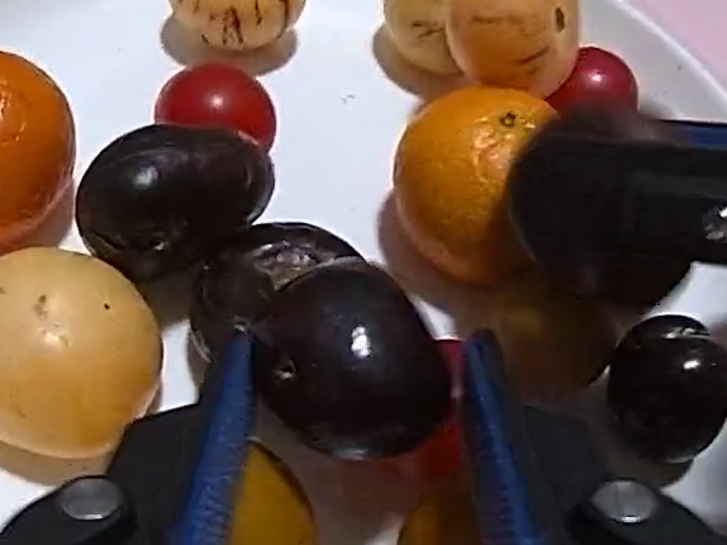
**Suppose the dark plum were placed in the orange at pixel 462,179's spot. Would it appear smaller in the camera image than it does now?**
yes

**Cropping away the upper part of the picture bit by bit, which of the dark plum or the orange at pixel 462,179 is the last to remain?**
the dark plum

